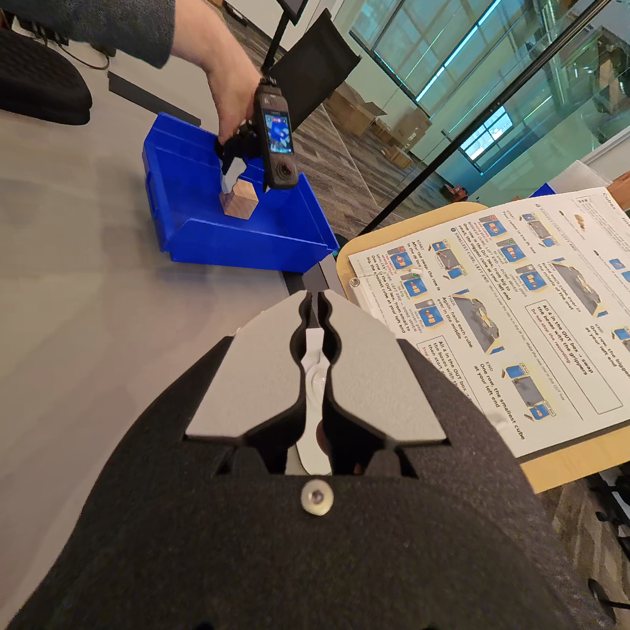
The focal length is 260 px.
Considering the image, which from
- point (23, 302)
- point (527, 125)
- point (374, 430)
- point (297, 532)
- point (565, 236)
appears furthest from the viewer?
point (527, 125)

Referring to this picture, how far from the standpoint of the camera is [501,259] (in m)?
0.340

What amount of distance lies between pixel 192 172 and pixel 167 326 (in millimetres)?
307

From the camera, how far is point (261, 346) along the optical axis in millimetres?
89

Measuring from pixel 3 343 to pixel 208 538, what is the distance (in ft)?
1.130

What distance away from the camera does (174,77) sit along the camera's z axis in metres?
0.731

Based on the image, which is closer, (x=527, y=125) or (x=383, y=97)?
(x=527, y=125)

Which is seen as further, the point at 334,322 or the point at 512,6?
the point at 512,6

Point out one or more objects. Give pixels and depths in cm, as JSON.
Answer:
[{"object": "blue bin", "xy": [238, 242], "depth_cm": 40.1}, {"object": "wooden cube", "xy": [240, 204], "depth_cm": 50.5}, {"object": "desk", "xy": [102, 306], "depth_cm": 31.4}, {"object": "grey table", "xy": [85, 289], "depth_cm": 31.2}]

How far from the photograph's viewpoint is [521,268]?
33.3cm

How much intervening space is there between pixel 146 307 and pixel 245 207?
0.910 feet

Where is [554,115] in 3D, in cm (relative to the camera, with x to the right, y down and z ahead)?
(350.6, -293.3, 387.7)

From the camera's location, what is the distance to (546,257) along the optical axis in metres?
0.339

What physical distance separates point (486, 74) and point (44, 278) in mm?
7406

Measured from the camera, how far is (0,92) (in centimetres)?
34.6

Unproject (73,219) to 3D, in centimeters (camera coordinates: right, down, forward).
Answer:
(-31.5, -12.5, 34.4)

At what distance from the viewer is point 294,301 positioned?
115 mm

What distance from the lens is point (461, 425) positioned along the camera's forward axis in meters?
0.067
